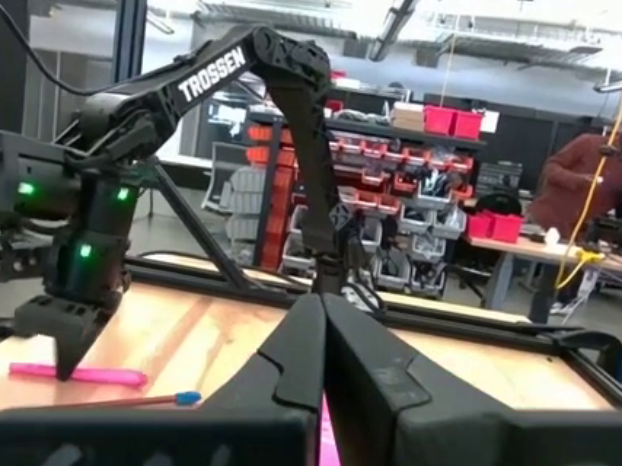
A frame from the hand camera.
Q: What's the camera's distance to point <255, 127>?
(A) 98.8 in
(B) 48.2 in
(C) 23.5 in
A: (A)
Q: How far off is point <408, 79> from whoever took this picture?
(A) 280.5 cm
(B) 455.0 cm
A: (B)
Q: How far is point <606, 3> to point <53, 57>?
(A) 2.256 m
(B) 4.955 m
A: (B)
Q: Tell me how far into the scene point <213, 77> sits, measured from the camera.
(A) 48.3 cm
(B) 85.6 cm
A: (A)
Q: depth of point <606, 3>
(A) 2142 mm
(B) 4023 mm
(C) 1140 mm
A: (B)
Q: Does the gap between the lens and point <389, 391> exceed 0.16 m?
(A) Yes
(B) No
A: (B)
